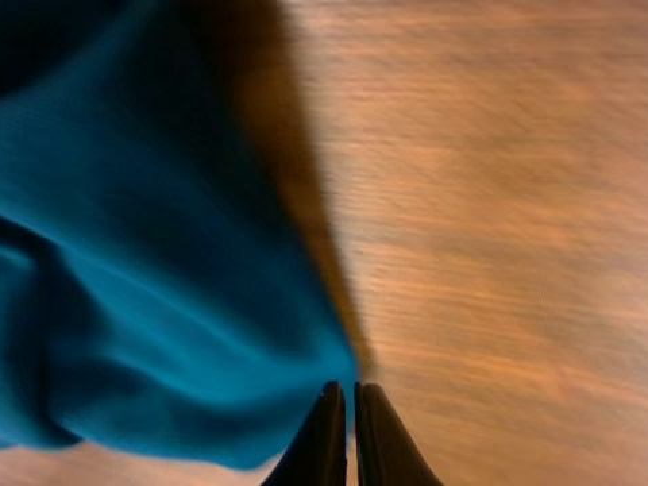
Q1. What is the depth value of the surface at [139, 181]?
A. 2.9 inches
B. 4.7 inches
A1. B

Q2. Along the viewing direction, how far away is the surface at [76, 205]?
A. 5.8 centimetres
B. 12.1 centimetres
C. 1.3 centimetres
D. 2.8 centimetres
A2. B

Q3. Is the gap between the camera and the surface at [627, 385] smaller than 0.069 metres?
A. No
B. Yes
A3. A

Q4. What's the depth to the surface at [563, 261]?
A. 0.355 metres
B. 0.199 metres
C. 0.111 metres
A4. C

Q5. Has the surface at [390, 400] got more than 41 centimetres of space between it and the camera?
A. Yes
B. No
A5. B

